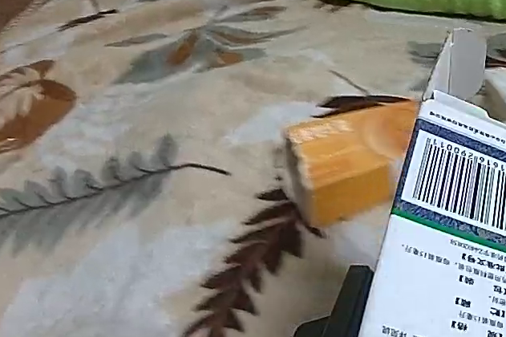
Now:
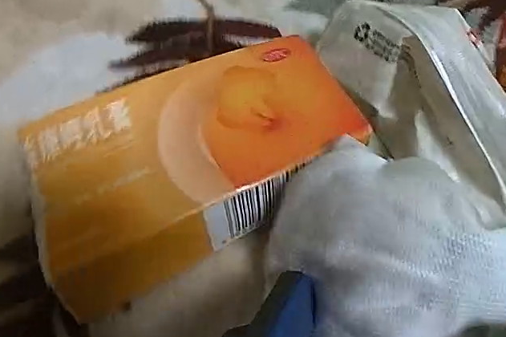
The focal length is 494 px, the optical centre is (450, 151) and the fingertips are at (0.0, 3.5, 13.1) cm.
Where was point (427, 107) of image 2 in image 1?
[498, 113]
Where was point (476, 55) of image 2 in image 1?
out of view
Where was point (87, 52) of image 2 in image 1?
[297, 110]
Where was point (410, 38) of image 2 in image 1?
[484, 81]
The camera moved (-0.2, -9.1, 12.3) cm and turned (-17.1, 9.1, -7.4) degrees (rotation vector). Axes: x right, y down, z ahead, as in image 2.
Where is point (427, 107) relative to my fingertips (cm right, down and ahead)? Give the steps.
Match in image 1: (498, 113)
Lens distortion: small
Without the rotation = (498, 113) rotated by (17.1, -9.1, 7.4) degrees = (434, -41)
Shift in y = -41 - 107 = -148 px
Pixels from centre = -41 - 151 = -192 px
Depth = (focal length · move down - pixels from centre · move ahead) / shift = (494 · (-9.1) - (-192) · 12.3) / (-148) = (-4495.4 - (-2361.6)) / (-148) = -2133.8 / (-148) = 14.4 cm
Right of the camera = (x - centre x) · depth / focal length = (427 - 450) · 14.4 / 494 = -0.7 cm
Down from the camera = (y - centre y) · depth / focal length = (107 - 151) · 14.4 / 494 = -1.3 cm
From the fingertips = (right, down, depth) - fingertips = (-0.7, -1.3, 14.4) - (0.0, 3.5, 13.1) = (-0.7, -4.8, 1.3) cm
Would closing now pinch that exact spot? no
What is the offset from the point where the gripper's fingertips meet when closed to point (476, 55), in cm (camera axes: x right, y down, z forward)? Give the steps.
Match in image 1: out of view, so can't triangulate
Estimated depth ≈ 14.8 cm
Right of the camera = (x - centre x) · depth / focal length = (476 - 450) · 14.8 / 494 = 0.8 cm
Down from the camera = (y - centre y) · depth / focal length = (55 - 151) · 14.8 / 494 = -2.9 cm
From the fingertips = (right, down, depth) - fingertips = (0.8, -2.9, 14.8) - (0.0, 3.5, 13.1) = (0.8, -6.4, 1.7) cm
Would closing now pinch that exact spot? no
